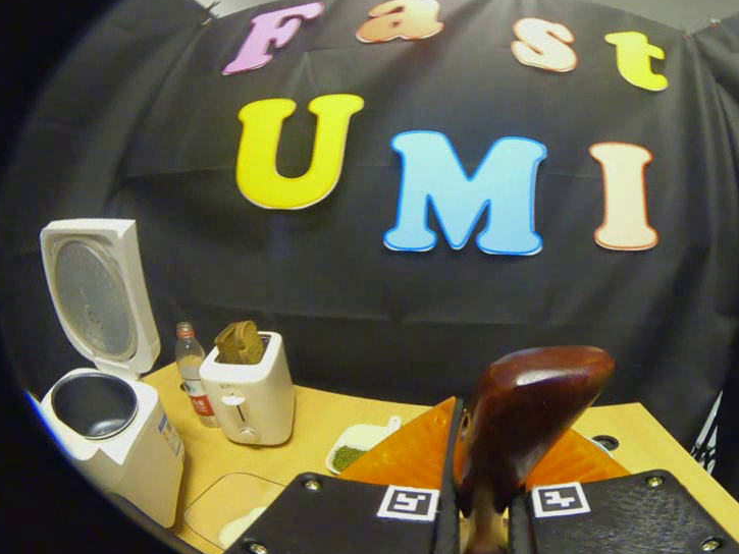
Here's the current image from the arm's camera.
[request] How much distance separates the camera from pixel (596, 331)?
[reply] ~59.0 cm.
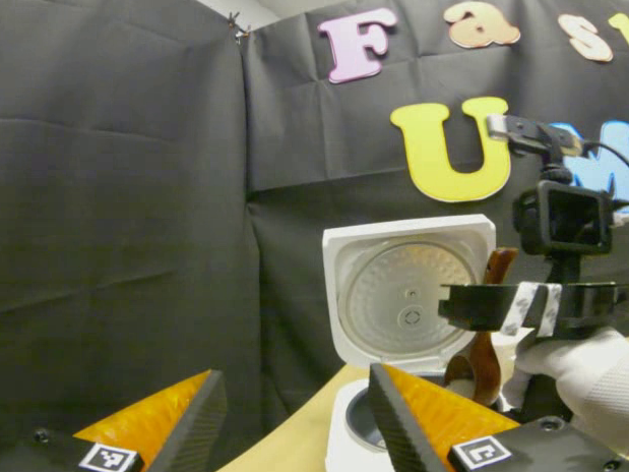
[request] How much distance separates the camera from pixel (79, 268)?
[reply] ~58.4 cm.
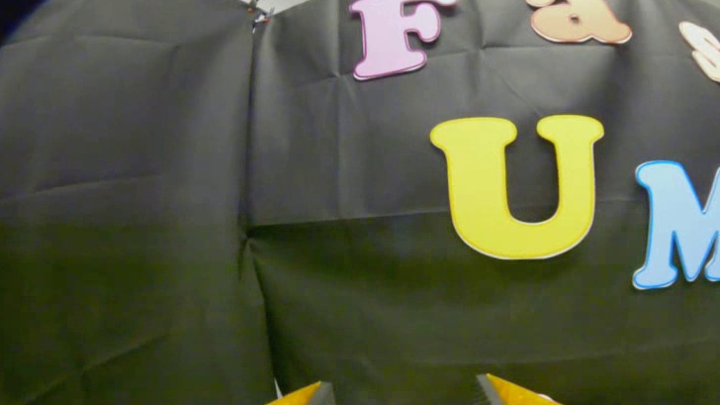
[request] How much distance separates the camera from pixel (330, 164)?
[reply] ~79.8 cm.
